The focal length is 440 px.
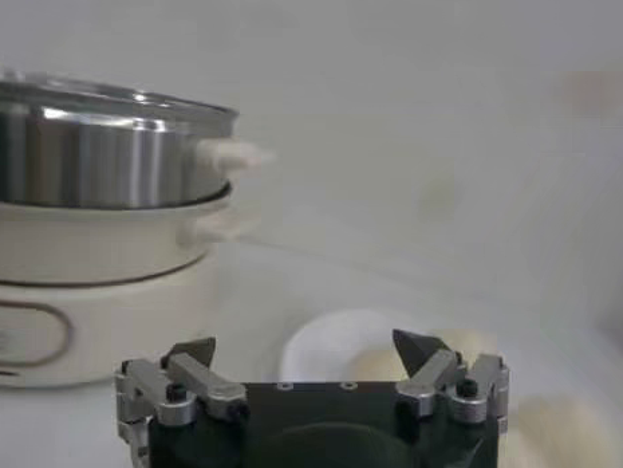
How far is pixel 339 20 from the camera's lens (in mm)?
649

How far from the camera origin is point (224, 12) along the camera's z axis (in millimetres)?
677

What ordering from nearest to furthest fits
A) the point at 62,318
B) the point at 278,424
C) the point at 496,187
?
the point at 278,424 → the point at 62,318 → the point at 496,187

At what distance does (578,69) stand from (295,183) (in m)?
0.408

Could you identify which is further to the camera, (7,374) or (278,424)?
(7,374)

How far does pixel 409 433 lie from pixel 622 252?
2.031 ft

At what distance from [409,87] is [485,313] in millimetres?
350

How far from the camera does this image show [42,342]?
269 mm

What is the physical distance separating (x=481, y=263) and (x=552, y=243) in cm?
9.7

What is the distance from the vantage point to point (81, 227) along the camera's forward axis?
0.851 ft

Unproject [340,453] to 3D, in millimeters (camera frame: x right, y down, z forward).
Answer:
(8, 64, 128)

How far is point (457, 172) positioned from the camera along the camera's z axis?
64.2 centimetres

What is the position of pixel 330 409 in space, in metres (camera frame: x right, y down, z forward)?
(0.006, 0.061, 0.152)

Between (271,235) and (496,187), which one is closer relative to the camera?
(496,187)

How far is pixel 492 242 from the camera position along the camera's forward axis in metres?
0.648

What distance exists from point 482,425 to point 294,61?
2.030 ft

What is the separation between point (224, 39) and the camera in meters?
0.683

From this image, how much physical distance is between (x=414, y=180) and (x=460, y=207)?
0.247 feet

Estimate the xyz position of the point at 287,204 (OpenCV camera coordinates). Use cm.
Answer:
(-3.9, -4.6, 69.4)

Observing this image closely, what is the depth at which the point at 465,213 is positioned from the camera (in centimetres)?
64.9

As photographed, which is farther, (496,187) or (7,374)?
(496,187)

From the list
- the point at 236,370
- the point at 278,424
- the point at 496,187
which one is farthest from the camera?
the point at 496,187

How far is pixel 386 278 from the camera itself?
68.6 cm
